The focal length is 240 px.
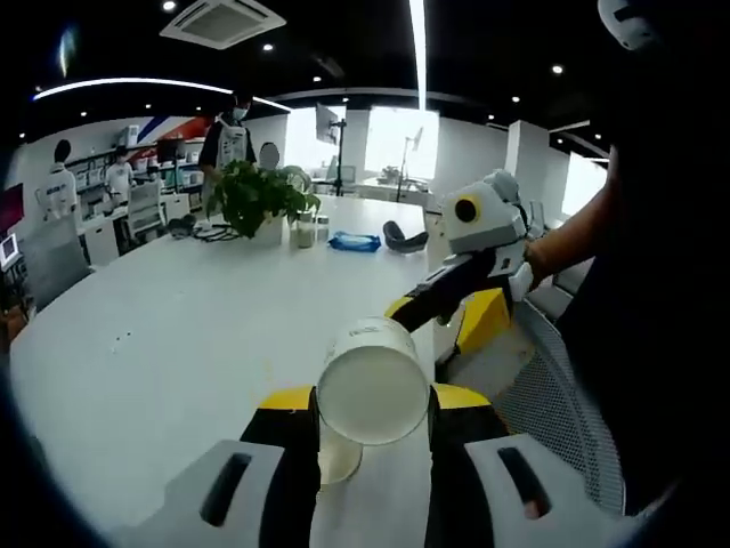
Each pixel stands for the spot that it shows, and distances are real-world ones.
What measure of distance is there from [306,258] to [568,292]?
1913 millimetres

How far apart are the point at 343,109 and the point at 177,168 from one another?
4.086 metres

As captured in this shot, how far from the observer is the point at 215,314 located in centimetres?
43.1

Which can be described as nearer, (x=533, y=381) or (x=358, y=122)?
(x=533, y=381)

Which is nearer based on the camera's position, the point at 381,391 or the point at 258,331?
the point at 381,391

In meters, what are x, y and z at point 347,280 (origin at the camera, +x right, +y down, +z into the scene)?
(-0.061, 0.018, 0.634)

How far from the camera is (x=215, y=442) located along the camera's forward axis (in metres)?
0.199

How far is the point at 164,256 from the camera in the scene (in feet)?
2.136

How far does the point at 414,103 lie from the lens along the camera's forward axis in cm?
449.0

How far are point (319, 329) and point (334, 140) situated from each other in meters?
2.233

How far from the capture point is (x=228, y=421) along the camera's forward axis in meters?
0.234

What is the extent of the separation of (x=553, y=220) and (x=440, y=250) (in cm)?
301.6

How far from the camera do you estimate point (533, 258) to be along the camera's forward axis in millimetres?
241

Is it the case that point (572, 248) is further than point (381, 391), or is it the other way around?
point (572, 248)

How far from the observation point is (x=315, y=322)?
1.507 feet

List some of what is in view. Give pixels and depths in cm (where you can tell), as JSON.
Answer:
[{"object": "blue pack", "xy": [353, 242], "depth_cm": 83.2}, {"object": "white paper cup", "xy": [373, 393], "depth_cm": 9.9}, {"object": "mesh chair", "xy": [558, 393]}, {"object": "dark headset", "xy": [403, 238]}, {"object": "long white table", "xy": [184, 332], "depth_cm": 36.0}, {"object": "potted plant", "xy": [260, 196], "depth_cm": 66.5}]

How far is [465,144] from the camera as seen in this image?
464.0 cm

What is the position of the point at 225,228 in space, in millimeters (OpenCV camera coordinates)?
(-666, -204, 952)
